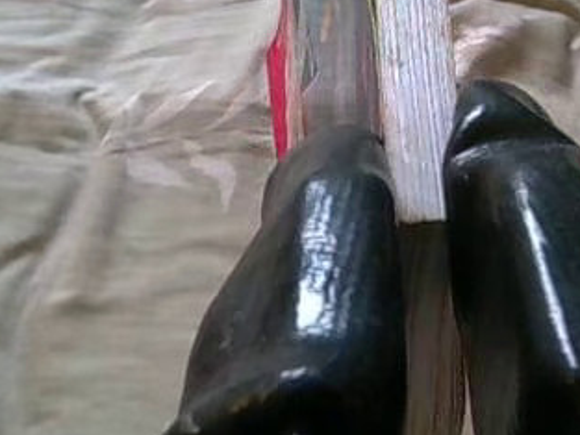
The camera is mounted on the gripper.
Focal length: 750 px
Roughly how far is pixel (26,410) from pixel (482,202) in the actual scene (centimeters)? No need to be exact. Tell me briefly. Straight-line distance, pixel (26,410) to pixel (482,202): 31 cm.
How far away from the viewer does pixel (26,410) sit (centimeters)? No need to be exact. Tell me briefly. The depth of pixel (26,410) is 34 cm.
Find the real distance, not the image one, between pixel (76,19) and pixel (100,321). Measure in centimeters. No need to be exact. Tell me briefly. distance from pixel (76,19) to pixel (100,321) is roughly 23 cm
